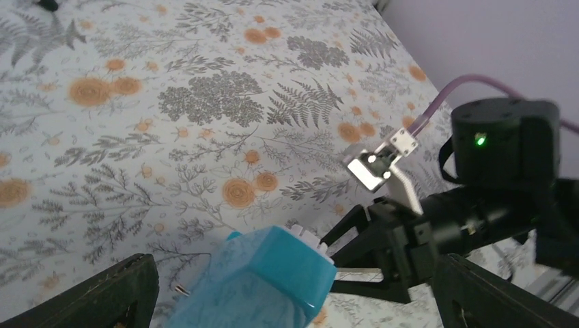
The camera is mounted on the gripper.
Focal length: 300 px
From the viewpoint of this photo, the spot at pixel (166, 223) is 31.3 centimetres away.
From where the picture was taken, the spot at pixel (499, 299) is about 6.5 centimetres away.
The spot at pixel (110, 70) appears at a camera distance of 38.5 centimetres.
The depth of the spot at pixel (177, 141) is 36.6 centimetres.
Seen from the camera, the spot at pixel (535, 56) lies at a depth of 53.1 centimetres.
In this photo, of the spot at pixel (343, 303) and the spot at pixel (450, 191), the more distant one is the spot at pixel (343, 303).
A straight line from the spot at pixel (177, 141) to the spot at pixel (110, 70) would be 13.8 centimetres long.
